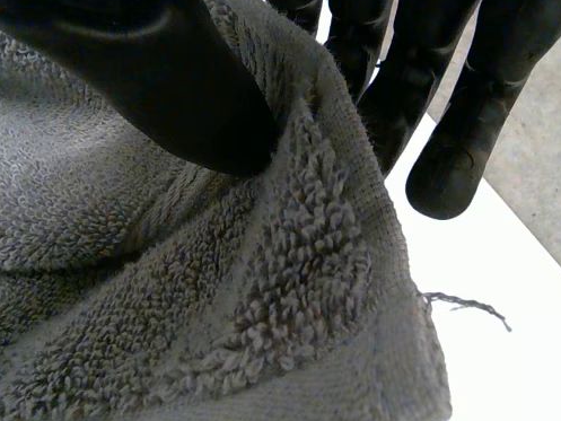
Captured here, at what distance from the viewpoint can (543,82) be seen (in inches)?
21.67

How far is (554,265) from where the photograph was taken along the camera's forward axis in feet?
1.919

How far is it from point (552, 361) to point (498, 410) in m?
0.124

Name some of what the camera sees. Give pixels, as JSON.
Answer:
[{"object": "towel", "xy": [171, 327]}]

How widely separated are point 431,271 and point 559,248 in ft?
0.882

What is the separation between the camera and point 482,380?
39.8cm

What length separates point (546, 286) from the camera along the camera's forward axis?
547 millimetres

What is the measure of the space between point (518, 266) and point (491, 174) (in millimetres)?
147

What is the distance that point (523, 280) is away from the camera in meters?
0.524

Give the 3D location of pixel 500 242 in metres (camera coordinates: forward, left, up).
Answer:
(0.547, -0.278, -0.040)

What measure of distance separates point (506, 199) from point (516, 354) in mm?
251

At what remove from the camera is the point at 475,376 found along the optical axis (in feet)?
1.305

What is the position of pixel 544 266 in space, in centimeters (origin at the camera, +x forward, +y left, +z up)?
(56.9, -35.0, -7.5)

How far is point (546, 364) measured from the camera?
45.7 cm

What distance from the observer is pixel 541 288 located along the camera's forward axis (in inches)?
21.08
